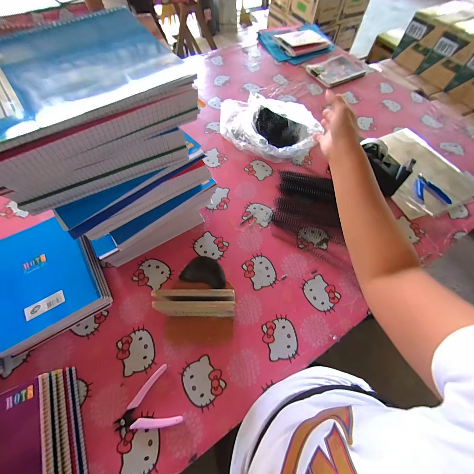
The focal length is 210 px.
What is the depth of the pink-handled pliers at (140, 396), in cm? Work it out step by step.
Edges: (163, 364), (163, 428)
True size across the line of sight ≈ 12.1 cm
Size in the image = 428 − 364 = 64 px
Depth = focal length × true size ÷ size in the image = 210 × 12.1 ÷ 64 = 39.7 cm
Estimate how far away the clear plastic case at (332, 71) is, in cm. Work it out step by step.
Edges: (305, 67), (366, 71)
True size across the line of sight ≈ 26.8 cm
Size in the image = √((366 − 305)² + (71 − 67)²) = 61 px
Depth = focal length × true size ÷ size in the image = 210 × 26.8 ÷ 61 = 92.3 cm
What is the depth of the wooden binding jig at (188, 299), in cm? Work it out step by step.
Edges: (198, 255), (199, 342)
True size across the line of sight ≈ 17.7 cm
Size in the image = √((199 − 198)² + (342 − 255)²) = 87 px
Depth = focal length × true size ÷ size in the image = 210 × 17.7 ÷ 87 = 42.7 cm
